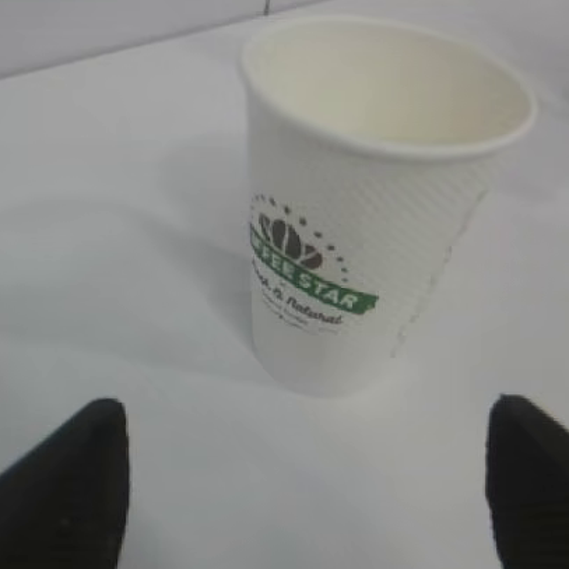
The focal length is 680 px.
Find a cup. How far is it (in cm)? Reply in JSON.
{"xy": [368, 209], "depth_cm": 18.8}
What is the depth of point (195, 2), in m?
0.510
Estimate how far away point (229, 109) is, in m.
0.434
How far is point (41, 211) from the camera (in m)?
0.319
